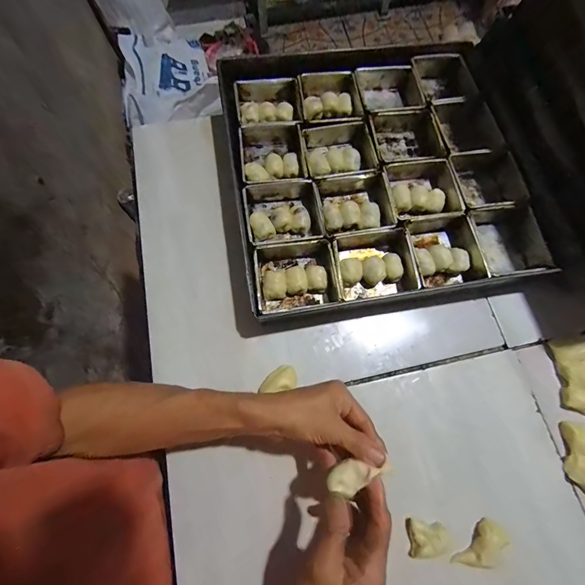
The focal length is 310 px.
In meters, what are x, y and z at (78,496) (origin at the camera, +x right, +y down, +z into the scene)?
(-0.192, 0.183, 0.275)

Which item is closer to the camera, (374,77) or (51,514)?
(51,514)

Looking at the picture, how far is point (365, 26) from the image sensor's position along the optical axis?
1.981m

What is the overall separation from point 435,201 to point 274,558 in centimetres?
53.0

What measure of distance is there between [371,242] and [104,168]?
107.5 cm

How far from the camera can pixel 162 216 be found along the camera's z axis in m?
0.533

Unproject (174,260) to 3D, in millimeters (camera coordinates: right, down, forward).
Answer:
(-236, -64, 616)

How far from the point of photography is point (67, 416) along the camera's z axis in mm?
276

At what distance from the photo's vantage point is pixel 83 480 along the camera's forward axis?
0.284 m

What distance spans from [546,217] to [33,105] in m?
1.167

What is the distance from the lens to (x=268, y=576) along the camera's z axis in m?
0.350

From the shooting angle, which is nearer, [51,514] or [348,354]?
[51,514]

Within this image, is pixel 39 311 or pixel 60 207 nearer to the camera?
pixel 39 311

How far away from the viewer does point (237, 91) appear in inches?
20.01

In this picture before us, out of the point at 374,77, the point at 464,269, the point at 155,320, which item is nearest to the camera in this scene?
the point at 464,269

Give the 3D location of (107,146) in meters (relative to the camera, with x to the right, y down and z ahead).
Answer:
(-0.641, -0.507, 1.065)

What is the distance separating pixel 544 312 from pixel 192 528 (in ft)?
1.888

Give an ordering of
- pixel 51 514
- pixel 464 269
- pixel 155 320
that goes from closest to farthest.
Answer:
pixel 51 514
pixel 464 269
pixel 155 320

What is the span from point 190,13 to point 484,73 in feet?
5.729

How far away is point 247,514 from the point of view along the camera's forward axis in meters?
0.380

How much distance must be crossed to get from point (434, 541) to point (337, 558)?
161 millimetres

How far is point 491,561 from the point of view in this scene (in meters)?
0.345

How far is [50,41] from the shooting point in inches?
27.32
